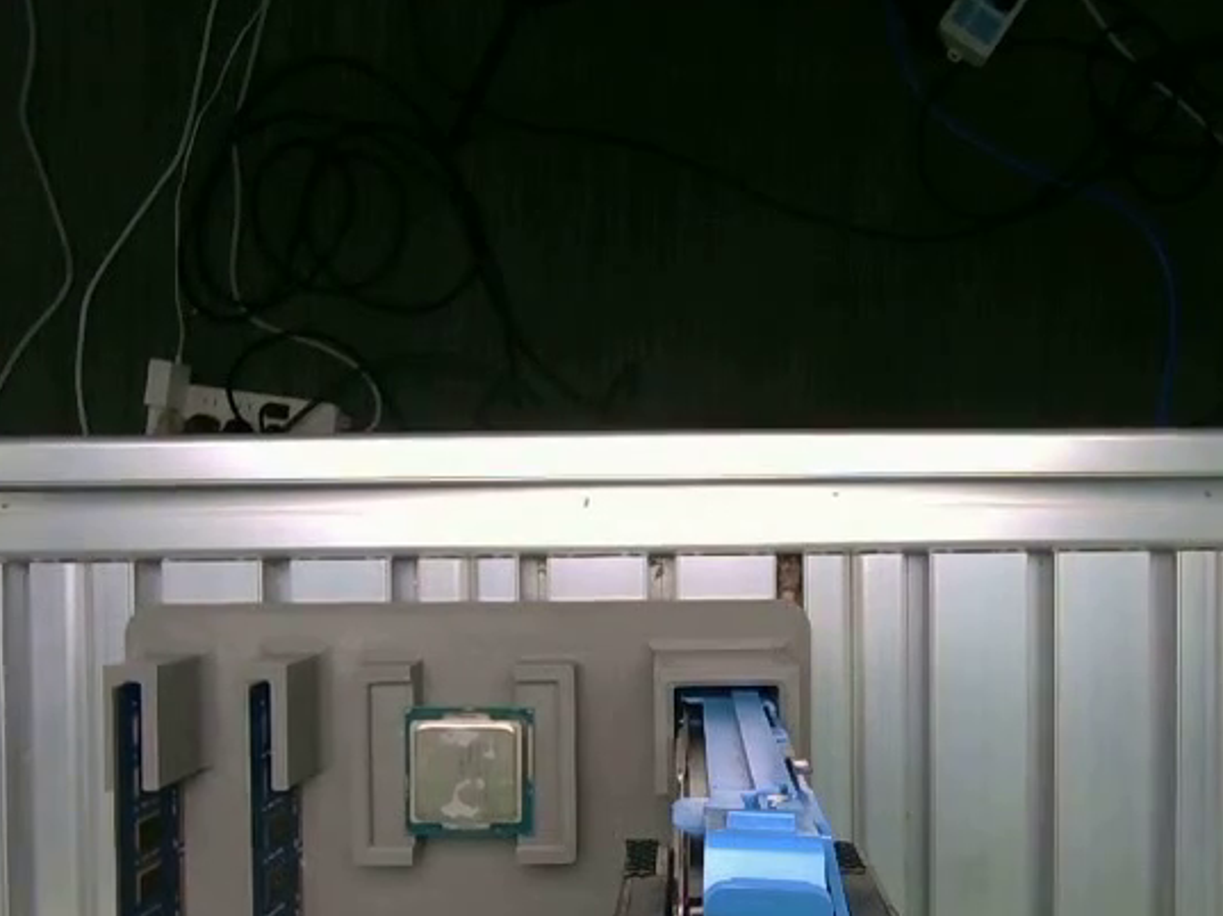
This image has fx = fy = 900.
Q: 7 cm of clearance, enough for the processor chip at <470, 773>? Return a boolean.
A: true
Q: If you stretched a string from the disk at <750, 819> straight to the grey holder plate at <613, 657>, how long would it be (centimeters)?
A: approx. 13.3 cm
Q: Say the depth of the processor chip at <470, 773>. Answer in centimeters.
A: approx. 26.0 cm
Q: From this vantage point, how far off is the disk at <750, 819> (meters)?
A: approx. 0.146 m
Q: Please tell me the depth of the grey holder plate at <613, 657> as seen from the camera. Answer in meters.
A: approx. 0.273 m
